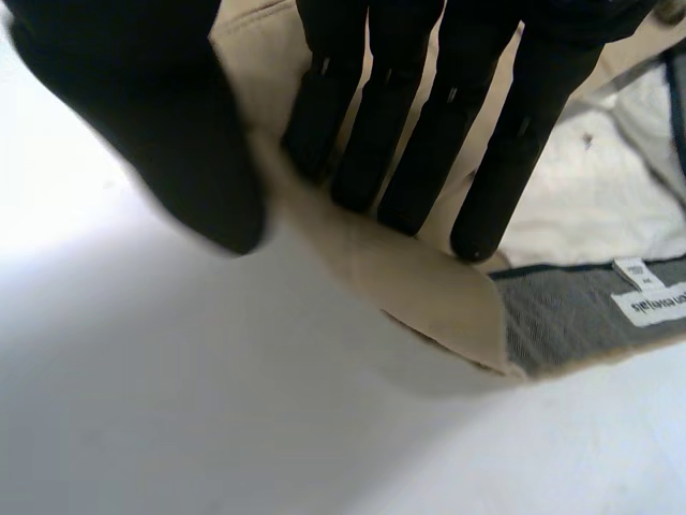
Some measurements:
**Question:** Is the spot at (465, 118) at less than 9 centimetres from the camera? Yes or no?
**Answer:** No

**Question:** Is the spot at (390, 129) at less than 35 centimetres from the camera? Yes or no?
**Answer:** Yes

**Question:** Is the spot at (400, 87) at less than 34 centimetres from the camera? Yes or no?
**Answer:** Yes

**Question:** Is the spot at (527, 156) at less than 9 centimetres from the camera? Yes or no?
**Answer:** No

